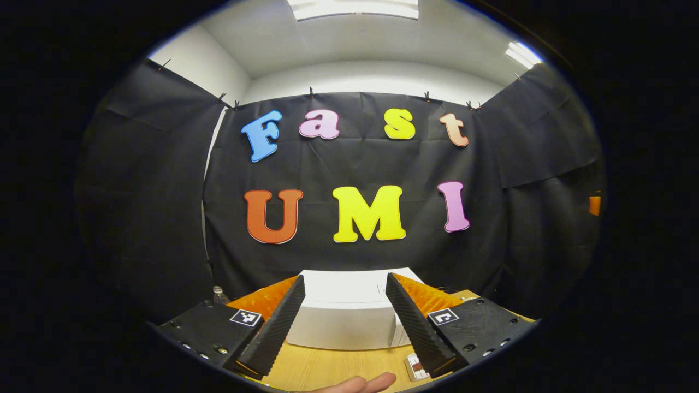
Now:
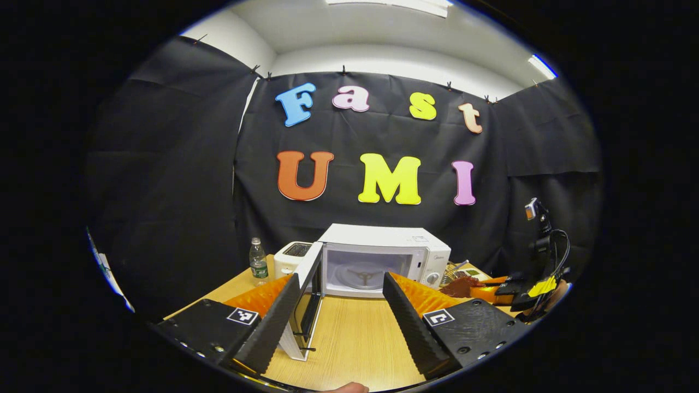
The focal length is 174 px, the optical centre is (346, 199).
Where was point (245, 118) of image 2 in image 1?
[212, 154]
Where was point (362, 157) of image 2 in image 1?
[335, 192]
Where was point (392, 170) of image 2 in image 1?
[369, 203]
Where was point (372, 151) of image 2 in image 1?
[345, 184]
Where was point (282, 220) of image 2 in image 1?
[255, 264]
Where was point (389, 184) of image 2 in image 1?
[367, 219]
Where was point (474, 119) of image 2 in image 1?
[458, 130]
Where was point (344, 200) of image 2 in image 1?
[319, 241]
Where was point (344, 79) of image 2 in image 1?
[312, 102]
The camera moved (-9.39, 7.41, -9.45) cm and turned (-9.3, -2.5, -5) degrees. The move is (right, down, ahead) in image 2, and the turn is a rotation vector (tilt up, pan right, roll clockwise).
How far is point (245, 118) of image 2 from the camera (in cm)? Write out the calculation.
Match in image 1: (212, 154)
Lens distortion: too large to triangulate
Depth ≈ 83.9 cm
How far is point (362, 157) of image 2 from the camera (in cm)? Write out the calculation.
Match in image 1: (335, 192)
Lens distortion: too large to triangulate
Depth ≈ 87.2 cm
